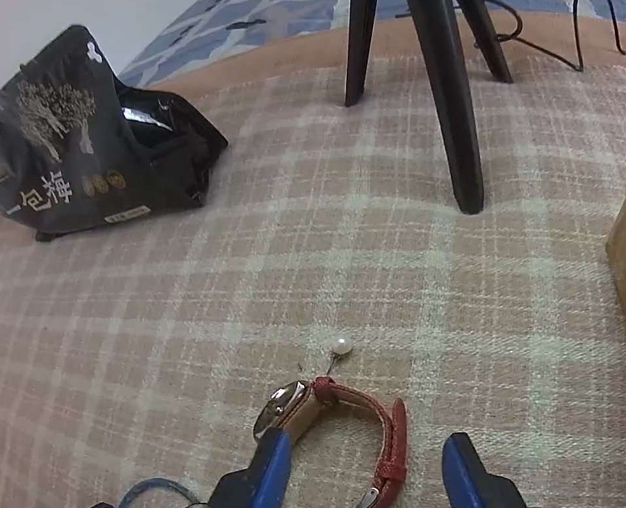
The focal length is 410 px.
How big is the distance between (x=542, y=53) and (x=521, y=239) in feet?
0.641

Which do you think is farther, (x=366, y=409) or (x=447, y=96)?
(x=447, y=96)

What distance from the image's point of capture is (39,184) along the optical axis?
0.282 meters

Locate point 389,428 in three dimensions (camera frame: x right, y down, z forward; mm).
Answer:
(26, 60, 129)

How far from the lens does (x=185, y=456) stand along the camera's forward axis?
0.547 ft

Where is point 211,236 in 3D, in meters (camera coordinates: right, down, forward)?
(-0.062, -0.012, 0.245)

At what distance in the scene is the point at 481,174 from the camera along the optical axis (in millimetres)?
195

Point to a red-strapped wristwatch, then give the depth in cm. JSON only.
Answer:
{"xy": [341, 458], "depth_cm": 14.4}

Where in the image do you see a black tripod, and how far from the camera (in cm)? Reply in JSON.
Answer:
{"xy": [423, 40], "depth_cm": 16.7}

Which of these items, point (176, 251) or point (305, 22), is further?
point (305, 22)

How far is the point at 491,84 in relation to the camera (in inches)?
9.94

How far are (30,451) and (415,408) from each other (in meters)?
0.256

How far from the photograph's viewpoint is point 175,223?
0.877 ft

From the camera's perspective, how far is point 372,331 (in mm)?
171

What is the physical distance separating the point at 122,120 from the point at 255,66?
7.98 inches

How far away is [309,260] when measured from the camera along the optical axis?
20.6 cm

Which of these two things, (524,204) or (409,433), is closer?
(409,433)

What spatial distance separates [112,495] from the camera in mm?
168

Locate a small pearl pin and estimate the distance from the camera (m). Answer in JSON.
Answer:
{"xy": [341, 346], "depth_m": 0.170}

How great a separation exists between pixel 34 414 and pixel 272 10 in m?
0.558
